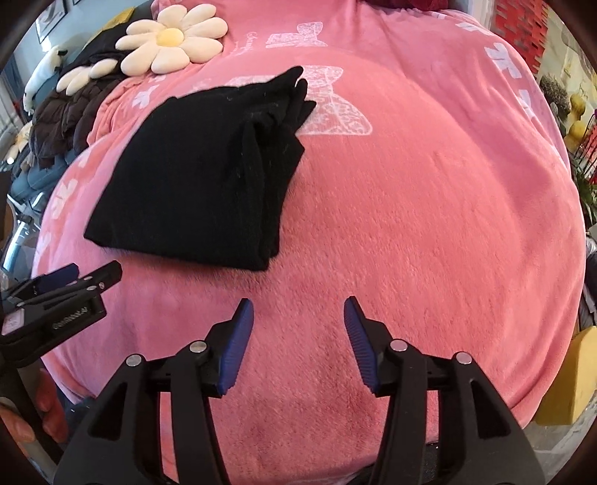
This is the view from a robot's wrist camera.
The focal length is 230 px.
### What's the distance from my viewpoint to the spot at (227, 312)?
Somewhere near 14.7 cm.

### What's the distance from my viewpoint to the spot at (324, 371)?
Somewhere near 12.6 cm.

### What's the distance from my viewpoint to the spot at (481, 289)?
Somewhere near 14.0 cm.

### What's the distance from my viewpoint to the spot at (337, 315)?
Somewhere near 14.2 cm.

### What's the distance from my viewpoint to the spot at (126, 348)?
Somewhere near 13.5 cm.

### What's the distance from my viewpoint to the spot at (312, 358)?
Somewhere near 13.0 cm.

